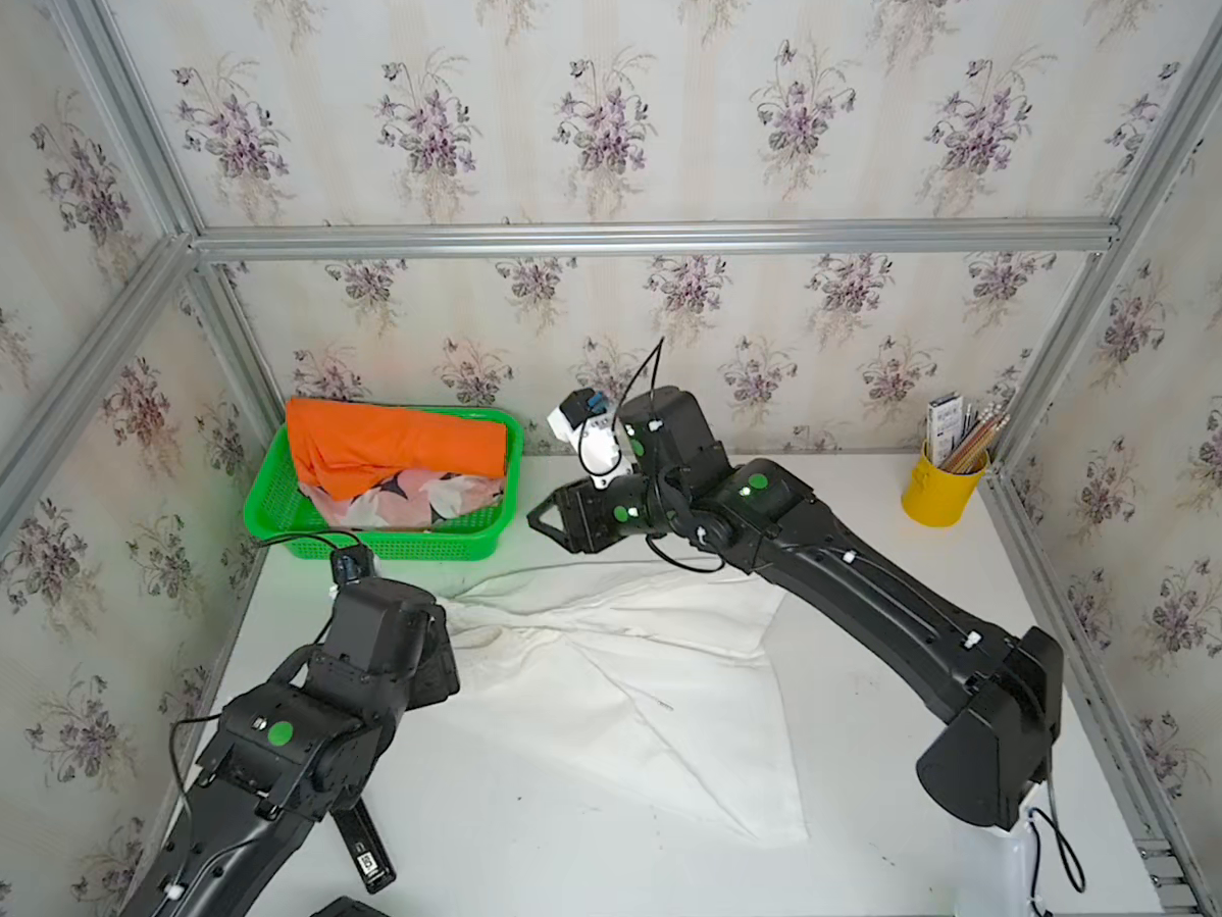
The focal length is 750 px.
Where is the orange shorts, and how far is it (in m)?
(340, 449), 1.100 m
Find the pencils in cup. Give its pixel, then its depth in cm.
(960, 435), 108.8 cm
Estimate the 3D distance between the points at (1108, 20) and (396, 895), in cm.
123.0
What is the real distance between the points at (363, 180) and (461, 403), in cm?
35.9
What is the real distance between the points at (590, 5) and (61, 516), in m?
0.77
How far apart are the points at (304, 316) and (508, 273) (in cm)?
30.6
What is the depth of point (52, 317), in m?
0.75
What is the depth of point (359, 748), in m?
0.48
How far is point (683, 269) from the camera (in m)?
1.05
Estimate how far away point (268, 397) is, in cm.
113.9
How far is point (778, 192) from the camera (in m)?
0.96
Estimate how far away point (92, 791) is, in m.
0.81
